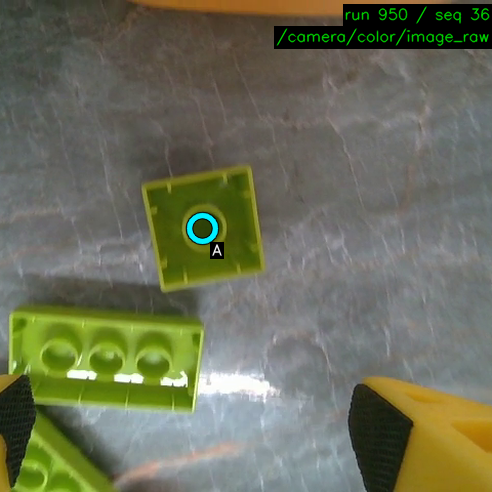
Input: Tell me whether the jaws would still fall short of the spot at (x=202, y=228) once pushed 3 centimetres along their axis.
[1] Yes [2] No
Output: 1
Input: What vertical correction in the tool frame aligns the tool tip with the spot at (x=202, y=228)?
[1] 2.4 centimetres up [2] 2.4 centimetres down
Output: 1
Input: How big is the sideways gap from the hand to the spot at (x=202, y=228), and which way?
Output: 0.3 centimetres to the right
